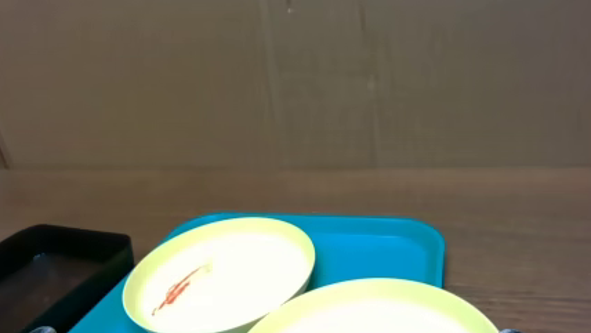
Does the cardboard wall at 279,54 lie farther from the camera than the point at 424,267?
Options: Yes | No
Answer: Yes
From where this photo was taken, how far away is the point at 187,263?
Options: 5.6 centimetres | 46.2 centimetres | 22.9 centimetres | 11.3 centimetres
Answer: 46.2 centimetres
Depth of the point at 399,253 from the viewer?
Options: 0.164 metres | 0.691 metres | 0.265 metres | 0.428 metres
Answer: 0.428 metres
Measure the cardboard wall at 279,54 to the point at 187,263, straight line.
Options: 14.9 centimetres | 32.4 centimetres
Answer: 32.4 centimetres
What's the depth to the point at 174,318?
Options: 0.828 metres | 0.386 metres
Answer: 0.386 metres
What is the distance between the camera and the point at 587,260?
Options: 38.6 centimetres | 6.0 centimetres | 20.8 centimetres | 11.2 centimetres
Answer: 38.6 centimetres
